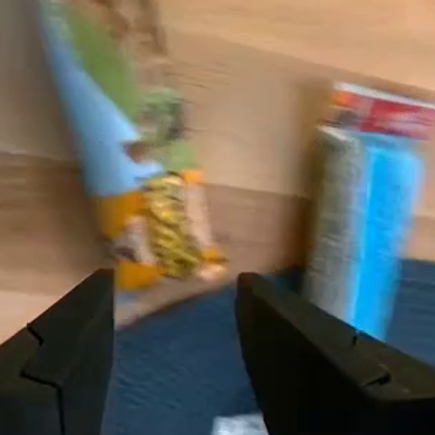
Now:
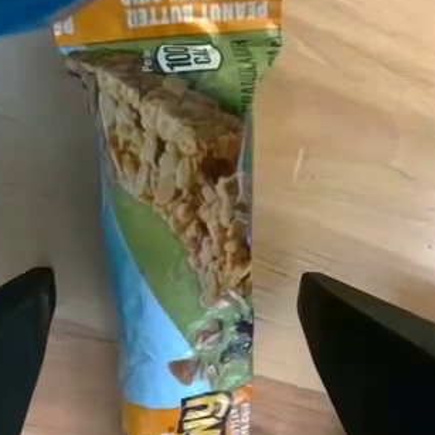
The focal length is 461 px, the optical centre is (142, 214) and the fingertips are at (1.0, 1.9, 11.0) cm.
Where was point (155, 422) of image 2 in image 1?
[122, 209]
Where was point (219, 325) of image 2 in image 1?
[155, 108]
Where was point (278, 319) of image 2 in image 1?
[205, 126]
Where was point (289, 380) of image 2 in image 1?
[227, 182]
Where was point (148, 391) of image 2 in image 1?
[106, 177]
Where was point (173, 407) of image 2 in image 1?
[133, 188]
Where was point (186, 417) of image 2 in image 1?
[147, 198]
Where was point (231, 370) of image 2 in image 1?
[175, 152]
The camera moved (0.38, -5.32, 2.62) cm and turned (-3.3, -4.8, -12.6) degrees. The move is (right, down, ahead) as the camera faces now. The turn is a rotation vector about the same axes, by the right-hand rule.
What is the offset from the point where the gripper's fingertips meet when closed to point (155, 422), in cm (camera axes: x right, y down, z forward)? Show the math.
In image 1: (122, 209)
Lens distortion: small
Without the rotation = (122, 209) rotated by (3.3, 4.8, 12.6) degrees = (165, 183)
Parallax in y = 183 - 422 = -239 px
Pixels from centre = 183 - 214 = -31 px
Depth = (focal length · move down - pixels from centre · move ahead) / parallax = (461 · (-5.32) - (-31) · 2.62) / (-239) = (-2452.52 - (-81.22)) / (-239) = -2371.3 / (-239) = 9.9 cm
Right of the camera = (x - centre x) · depth / focal length = (155 - 142) · 9.9 / 461 = 0.3 cm
Down from the camera = (y - centre y) · depth / focal length = (422 - 214) · 9.9 / 461 = 4.5 cm
From the fingertips = (right, down, depth) - fingertips = (0.3, 4.5, 9.9) - (1.0, 1.9, 11.0) = (-0.7, 2.6, -1.1) cm
Is that point where the fingertips would close? no
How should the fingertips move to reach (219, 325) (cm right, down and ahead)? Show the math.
In image 1: (155, 108)
Lens distortion: small
Without the rotation = (155, 108) rotated by (3.3, 4.8, 12.6) degrees = (220, 89)
Parallax in y = 89 - 325 = -236 px
Pixels from centre = 89 - 214 = -125 px
Depth = (focal length · move down - pixels from centre · move ahead) / parallax = (461 · (-5.32) - (-125) · 2.62) / (-236) = (-2452.52 - (-327.5)) / (-236) = -2125.02 / (-236) = 9.0 cm
Right of the camera = (x - centre x) · depth / focal length = (219 - 142) · 9.0 / 461 = 1.5 cm
Down from the camera = (y - centre y) · depth / focal length = (325 - 214) · 9.0 / 461 = 2.2 cm
From the fingertips = (right, down, depth) - fingertips = (1.5, 2.2, 9.0) - (1.0, 1.9, 11.0) = (0.5, 0.3, -2.0) cm
Is that point where the fingertips would close? yes
